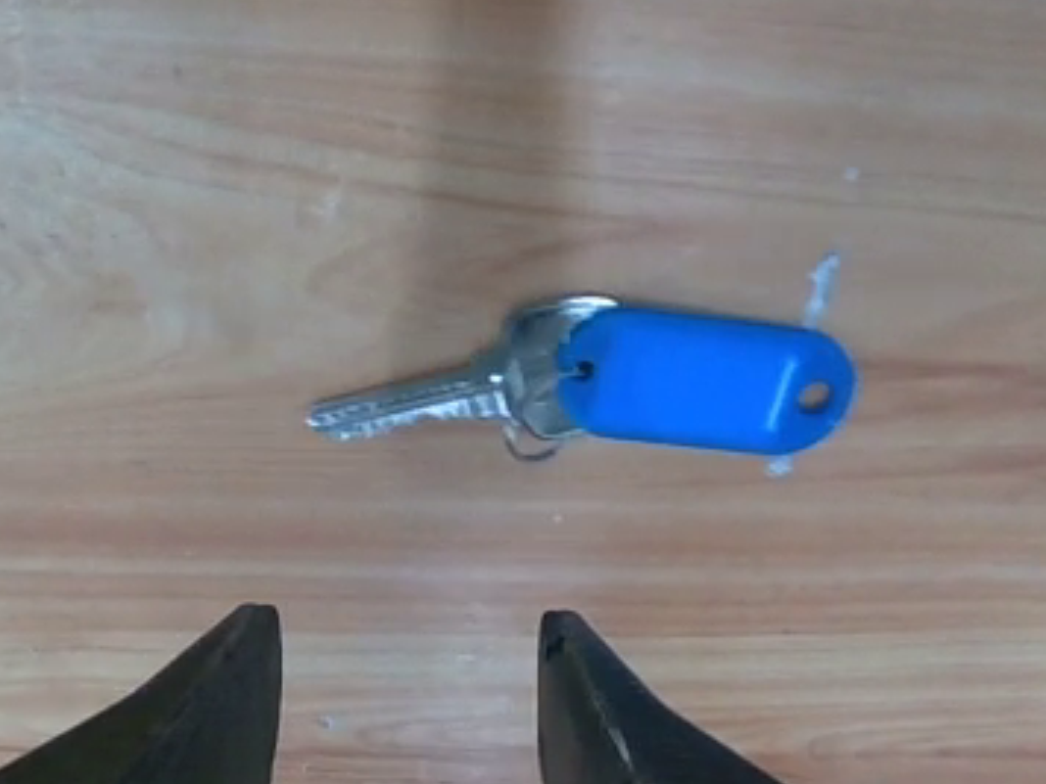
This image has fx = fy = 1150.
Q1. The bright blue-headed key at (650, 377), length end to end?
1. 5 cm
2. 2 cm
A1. 1.

